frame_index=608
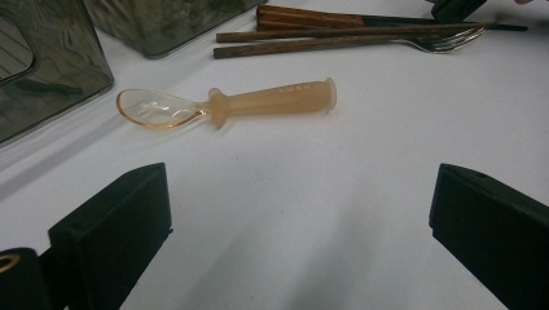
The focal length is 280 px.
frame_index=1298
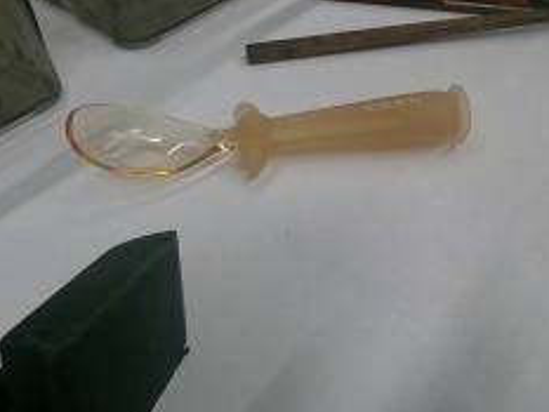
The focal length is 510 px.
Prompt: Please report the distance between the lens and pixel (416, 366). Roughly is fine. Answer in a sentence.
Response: Pixel (416, 366) sits 13 cm from the camera.

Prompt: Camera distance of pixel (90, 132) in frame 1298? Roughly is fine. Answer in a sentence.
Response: The photo places pixel (90, 132) in frame 1298 at a depth of 19 cm.

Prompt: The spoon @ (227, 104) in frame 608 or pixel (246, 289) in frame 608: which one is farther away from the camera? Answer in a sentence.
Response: Of the two, the spoon @ (227, 104) in frame 608 and pixel (246, 289) in frame 608, the farther is the spoon @ (227, 104) in frame 608.

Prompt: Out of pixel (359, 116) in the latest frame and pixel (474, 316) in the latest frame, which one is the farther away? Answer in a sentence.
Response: Comparing pixel (359, 116) in the latest frame with pixel (474, 316) in the latest frame, the object at greater depth is pixel (359, 116) in the latest frame.

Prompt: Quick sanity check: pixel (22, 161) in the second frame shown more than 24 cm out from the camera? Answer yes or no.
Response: No.

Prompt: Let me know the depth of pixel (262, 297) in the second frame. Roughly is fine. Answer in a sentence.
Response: The photo places pixel (262, 297) in the second frame at a depth of 14 cm.

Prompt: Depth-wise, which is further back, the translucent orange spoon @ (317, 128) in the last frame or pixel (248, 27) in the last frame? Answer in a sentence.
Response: Of the translucent orange spoon @ (317, 128) in the last frame and pixel (248, 27) in the last frame, the more distant from the viewpoint is pixel (248, 27) in the last frame.

